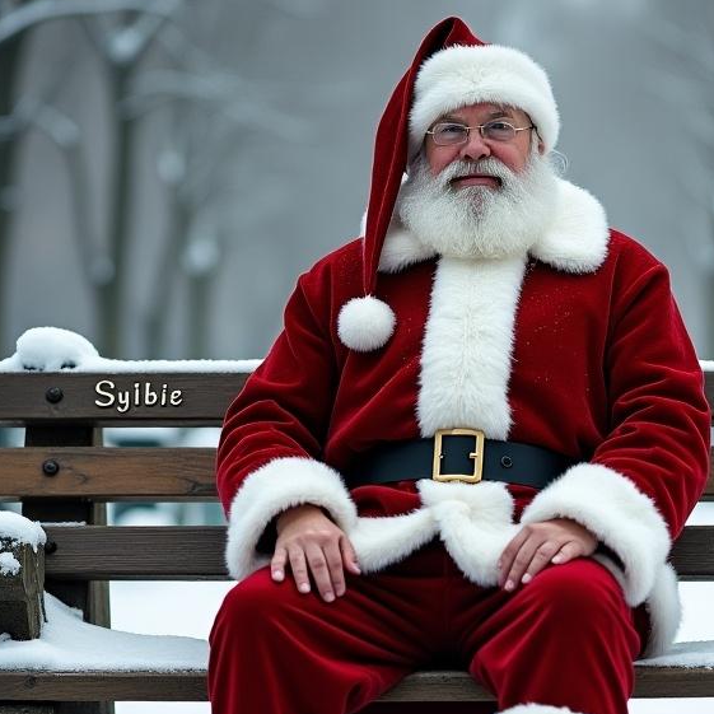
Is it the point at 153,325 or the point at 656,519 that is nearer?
the point at 656,519

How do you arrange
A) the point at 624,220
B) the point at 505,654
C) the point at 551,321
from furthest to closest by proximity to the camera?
the point at 624,220 → the point at 551,321 → the point at 505,654

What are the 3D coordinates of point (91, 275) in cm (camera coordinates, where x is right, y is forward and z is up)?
(-294, 1791, 90)

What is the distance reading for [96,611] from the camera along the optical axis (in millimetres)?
3810

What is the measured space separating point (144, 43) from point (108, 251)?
7.15 ft

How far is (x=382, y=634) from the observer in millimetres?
3098

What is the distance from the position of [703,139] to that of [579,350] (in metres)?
17.6

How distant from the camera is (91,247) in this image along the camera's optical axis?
19184 millimetres

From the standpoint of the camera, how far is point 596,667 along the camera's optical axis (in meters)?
2.85

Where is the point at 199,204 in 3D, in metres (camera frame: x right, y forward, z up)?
(-2.14, 21.92, 2.07)

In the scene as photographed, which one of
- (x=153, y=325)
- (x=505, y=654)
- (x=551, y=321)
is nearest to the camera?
(x=505, y=654)

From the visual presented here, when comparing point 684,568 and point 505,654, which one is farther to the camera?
point 684,568

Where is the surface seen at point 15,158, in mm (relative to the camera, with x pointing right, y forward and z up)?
(-2873, 13737, 1669)

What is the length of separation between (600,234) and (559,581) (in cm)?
99

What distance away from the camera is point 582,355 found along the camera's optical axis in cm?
341

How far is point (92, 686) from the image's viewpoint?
314 cm

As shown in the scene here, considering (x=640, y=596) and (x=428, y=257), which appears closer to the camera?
(x=640, y=596)

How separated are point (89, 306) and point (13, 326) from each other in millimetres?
1989

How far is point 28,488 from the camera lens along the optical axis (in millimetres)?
3729

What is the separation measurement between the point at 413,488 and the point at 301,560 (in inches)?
14.4

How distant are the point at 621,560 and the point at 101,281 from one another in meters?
14.4

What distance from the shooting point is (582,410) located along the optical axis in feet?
11.1

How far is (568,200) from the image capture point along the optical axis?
3.72m
